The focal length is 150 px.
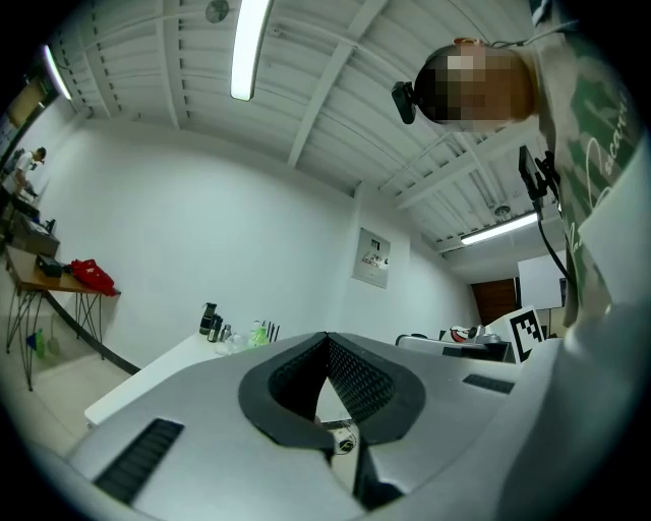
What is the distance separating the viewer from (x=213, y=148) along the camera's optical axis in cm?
133.1

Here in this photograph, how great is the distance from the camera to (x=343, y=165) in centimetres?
177.2

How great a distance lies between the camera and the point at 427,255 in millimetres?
2563

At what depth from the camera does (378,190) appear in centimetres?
197.7

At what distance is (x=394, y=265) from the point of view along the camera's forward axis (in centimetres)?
176.9

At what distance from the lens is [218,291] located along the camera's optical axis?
3.803 ft

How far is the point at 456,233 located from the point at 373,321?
2370 millimetres

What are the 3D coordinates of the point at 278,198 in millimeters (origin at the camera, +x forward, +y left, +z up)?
(1558, 499, 643)

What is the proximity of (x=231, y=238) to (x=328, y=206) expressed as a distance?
1.132 m

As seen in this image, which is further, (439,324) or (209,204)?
(439,324)

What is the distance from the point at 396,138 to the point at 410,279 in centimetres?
191.5

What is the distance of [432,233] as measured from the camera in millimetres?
2541

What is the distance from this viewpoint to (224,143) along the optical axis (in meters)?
1.399

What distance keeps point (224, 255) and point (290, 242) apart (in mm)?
637

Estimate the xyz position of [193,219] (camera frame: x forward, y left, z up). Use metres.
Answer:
(1.163, 1.226, 0.368)

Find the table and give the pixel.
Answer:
[153,370]

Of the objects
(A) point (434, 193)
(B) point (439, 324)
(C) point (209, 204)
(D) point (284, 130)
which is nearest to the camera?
(C) point (209, 204)

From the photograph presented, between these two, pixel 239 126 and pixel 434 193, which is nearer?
pixel 239 126
